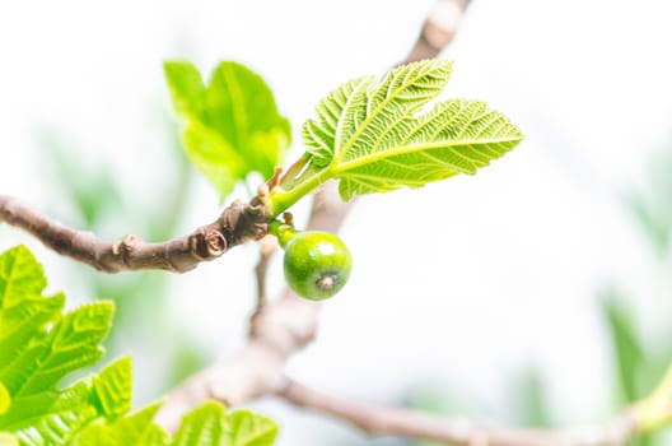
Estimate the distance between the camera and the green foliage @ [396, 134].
approx. 381 mm
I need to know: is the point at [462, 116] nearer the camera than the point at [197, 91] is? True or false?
true
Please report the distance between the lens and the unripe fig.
approx. 362 mm
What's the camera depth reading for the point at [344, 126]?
approx. 384 mm
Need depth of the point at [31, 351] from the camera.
approx. 381 mm
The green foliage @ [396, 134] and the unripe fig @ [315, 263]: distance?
approx. 45 mm
